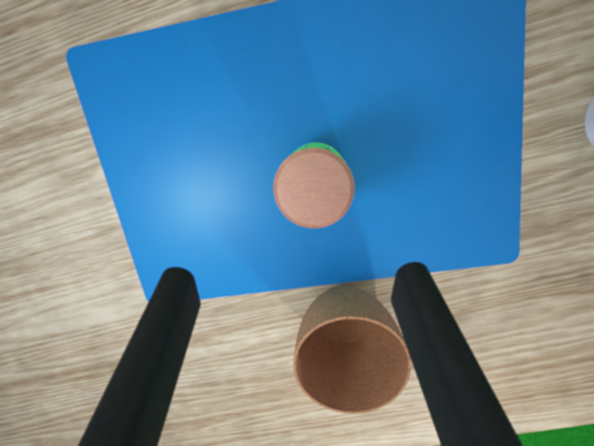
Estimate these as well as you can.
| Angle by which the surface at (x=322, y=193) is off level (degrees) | 0 |
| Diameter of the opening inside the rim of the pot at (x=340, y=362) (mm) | 121 |
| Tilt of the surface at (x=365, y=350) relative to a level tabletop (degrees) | 71 |
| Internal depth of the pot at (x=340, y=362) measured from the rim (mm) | 99 |
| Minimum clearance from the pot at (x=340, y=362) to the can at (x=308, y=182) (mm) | 100 |
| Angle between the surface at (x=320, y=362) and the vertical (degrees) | 11 |
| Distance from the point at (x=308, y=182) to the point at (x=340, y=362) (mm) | 271 |
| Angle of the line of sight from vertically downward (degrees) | 17 |
